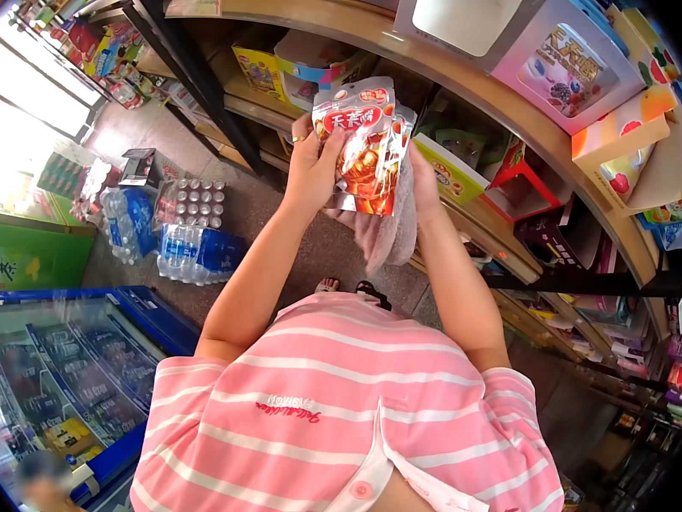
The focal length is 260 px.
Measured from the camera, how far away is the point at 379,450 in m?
0.136

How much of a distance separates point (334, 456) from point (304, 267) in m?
1.175

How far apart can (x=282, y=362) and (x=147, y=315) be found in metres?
1.184

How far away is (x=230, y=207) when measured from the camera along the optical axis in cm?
132.4

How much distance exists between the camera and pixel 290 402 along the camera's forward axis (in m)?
0.171

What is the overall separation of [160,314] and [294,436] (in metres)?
1.264

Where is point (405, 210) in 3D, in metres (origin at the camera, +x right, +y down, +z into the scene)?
(0.074, -0.051, 0.290)

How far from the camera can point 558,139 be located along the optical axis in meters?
0.168

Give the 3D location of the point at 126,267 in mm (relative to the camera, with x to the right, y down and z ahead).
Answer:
(-1373, 83, 1263)

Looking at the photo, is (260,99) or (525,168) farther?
(260,99)

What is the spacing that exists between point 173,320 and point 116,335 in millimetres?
320

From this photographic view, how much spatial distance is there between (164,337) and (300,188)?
1.150 meters

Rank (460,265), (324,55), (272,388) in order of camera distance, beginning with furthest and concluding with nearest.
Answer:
1. (324,55)
2. (460,265)
3. (272,388)

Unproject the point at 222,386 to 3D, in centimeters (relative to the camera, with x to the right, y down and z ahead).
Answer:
(-9.8, 11.0, 18.4)

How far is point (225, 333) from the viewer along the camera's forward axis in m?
0.290

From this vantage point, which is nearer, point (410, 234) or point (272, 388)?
point (272, 388)

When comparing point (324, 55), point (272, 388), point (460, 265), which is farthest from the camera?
point (324, 55)

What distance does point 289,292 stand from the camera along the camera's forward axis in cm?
129.9

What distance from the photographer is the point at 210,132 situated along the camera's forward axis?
1.020 metres

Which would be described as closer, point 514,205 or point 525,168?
point 525,168

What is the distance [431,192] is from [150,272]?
5.121ft

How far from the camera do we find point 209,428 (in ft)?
0.458

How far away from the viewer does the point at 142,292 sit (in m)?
1.047
